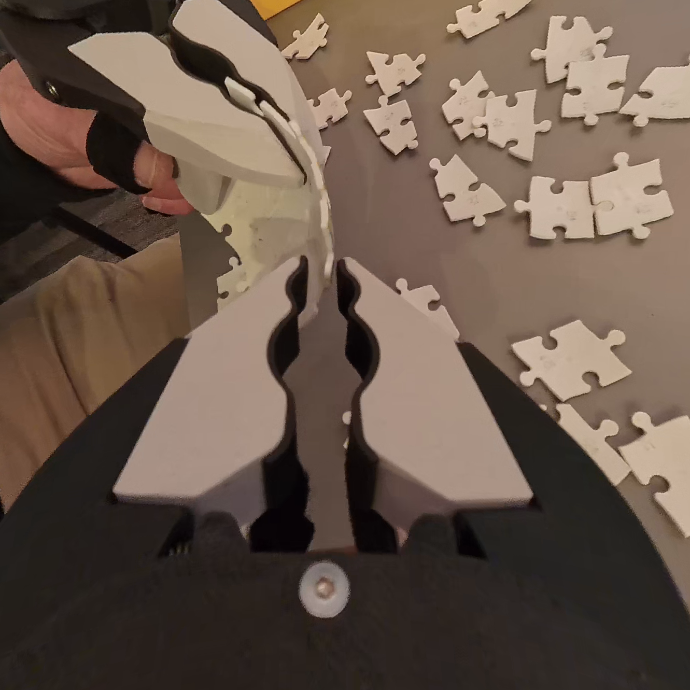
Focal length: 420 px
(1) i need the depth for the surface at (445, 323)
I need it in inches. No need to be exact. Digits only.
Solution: 8
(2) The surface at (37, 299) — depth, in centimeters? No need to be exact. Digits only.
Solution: 34
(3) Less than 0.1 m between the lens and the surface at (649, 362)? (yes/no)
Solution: No.
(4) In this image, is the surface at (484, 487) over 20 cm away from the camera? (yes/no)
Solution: No.
